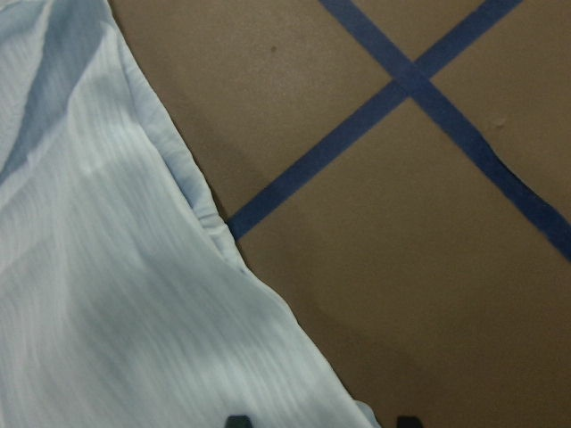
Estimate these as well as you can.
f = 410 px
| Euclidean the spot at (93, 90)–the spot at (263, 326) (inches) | 5.2 |
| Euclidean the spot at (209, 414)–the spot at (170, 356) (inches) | 1.1 |
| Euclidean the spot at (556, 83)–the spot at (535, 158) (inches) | 1.2 |
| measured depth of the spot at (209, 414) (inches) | 6.4 |
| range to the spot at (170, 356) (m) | 0.172 |
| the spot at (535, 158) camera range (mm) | 157 |
